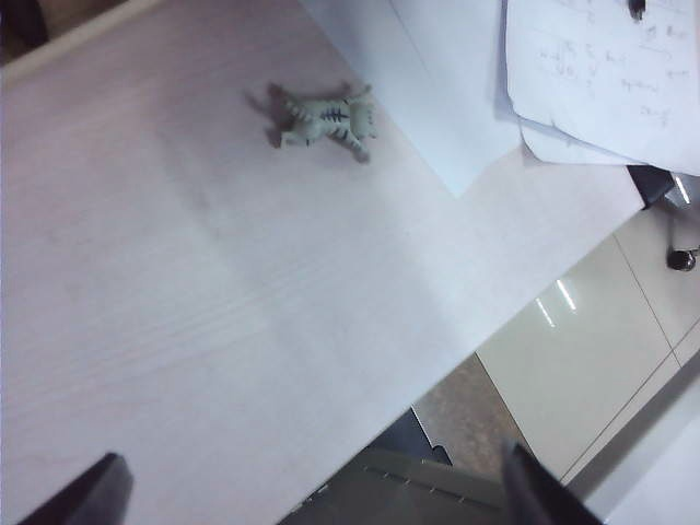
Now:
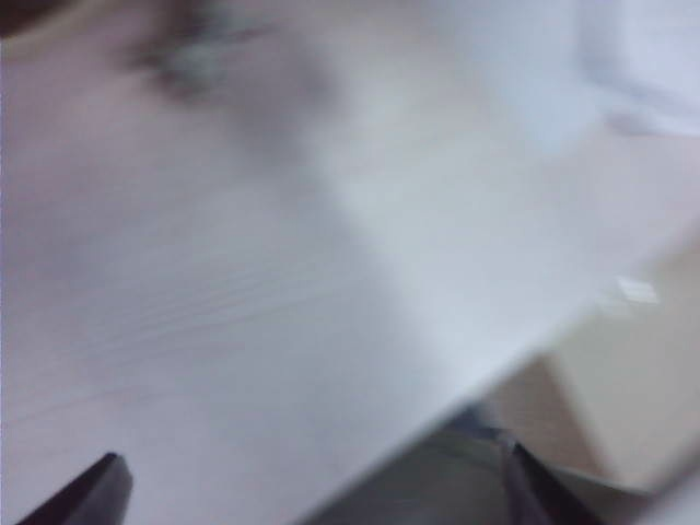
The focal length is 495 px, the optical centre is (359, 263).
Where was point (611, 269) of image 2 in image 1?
[518, 290]
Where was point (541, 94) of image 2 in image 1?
[442, 132]
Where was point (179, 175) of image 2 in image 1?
[84, 228]
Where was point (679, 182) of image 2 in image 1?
[573, 205]
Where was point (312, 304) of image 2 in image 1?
[230, 347]
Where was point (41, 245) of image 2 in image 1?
out of view
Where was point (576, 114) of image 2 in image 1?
[475, 148]
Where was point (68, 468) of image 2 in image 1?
out of view
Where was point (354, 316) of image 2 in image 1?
[275, 356]
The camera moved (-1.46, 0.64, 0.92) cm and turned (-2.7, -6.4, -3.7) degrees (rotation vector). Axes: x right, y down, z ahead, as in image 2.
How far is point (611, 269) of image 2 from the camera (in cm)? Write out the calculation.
In image 1: (518, 290)
Lens distortion: small
With the camera's turn undone = (518, 290) rotated by (2.7, 6.4, 3.7) degrees = (580, 280)
Disparity in x = 580 - 611 = -31 px
Pixels from centre = 580 - 359 = 221 px
Depth = (focal length * move right - pixels from centre * move ahead) / disparity = (495 * (-1.46) - 221 * 0.92) / (-31) = (-722.7 - 203.32) / (-31) = -926.02 / (-31) = 29.9 cm
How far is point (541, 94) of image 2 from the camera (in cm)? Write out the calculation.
In image 1: (442, 132)
Lens distortion: small
With the camera's turn undone = (442, 132) rotated by (2.7, 6.4, 3.7) degrees = (511, 111)
Disparity in x = 511 - 541 = -30 px
Pixels from centre = 511 - 359 = 152 px
Depth = (focal length * move right - pixels from centre * move ahead) / disparity = (495 * (-1.46) - 152 * 0.92) / (-30) = (-722.7 - 139.84) / (-30) = -862.54 / (-30) = 28.8 cm
